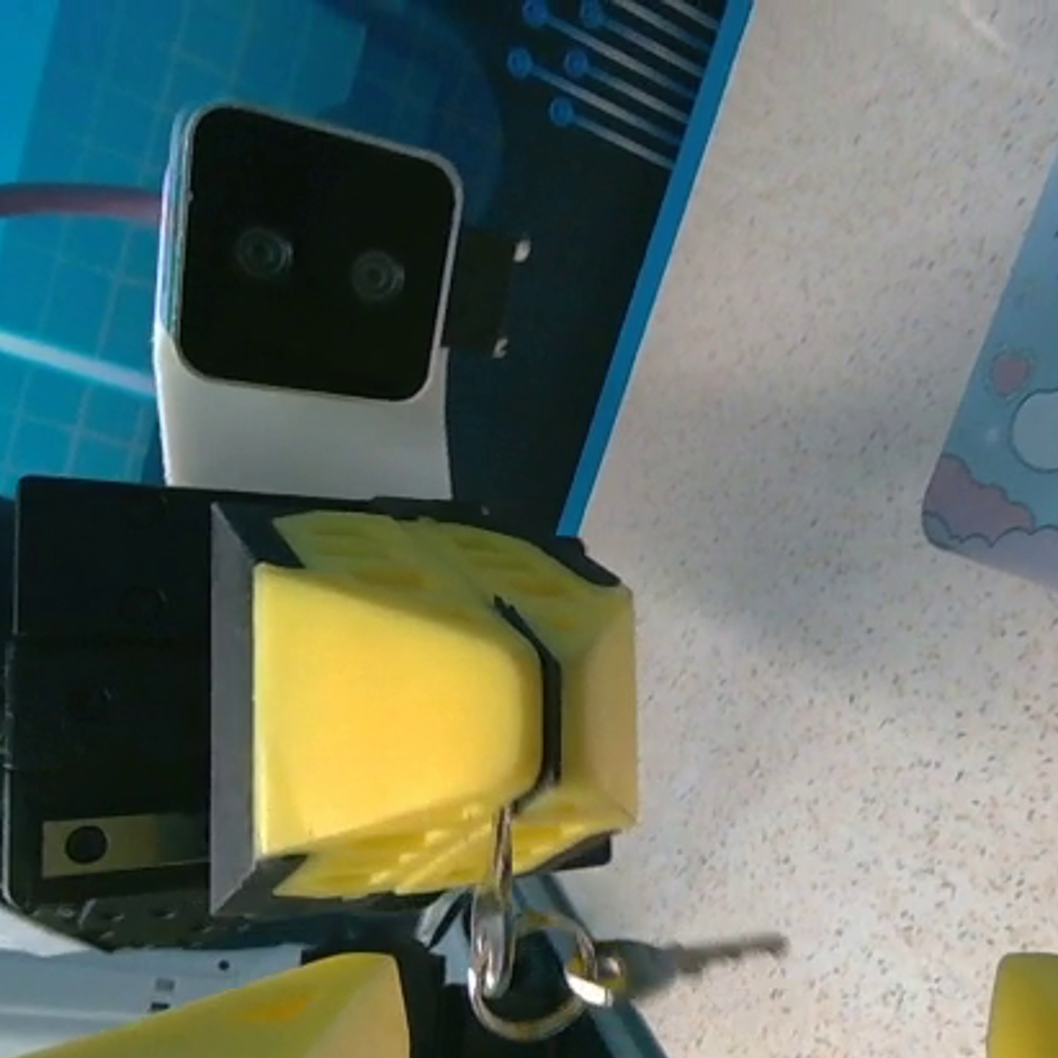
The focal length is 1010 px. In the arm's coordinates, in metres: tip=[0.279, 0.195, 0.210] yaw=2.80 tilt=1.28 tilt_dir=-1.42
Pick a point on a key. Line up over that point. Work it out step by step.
Key: pixel (639, 971)
Going straight down, the gripper lands: right of the picture
Offset right in the picture ≈ -0.381 m
Offset up in the picture ≈ 0.098 m
Picture right, in the arm's axes = (cos(yaw), sin(yaw)) = (cos(2.80), sin(2.80)) = (-0.942, 0.335)
Picture up, in the arm's axes = (-sin(yaw), cos(yaw)) = (-0.335, -0.942)
Move = offset right × picture right + offset up × picture up = -0.381 × (-0.942, 0.335) + 0.098 × (-0.335, -0.942) = (0.326, -0.220) m
Goal = tip + move = (0.279, 0.195) + (0.326, -0.220) = (0.605, -0.025) m
Length of the move = √(0.326² + (-0.220)²) = 0.393 m
Already lined up (within 0.02 m)? 0.393 ≥ 0.02, so no
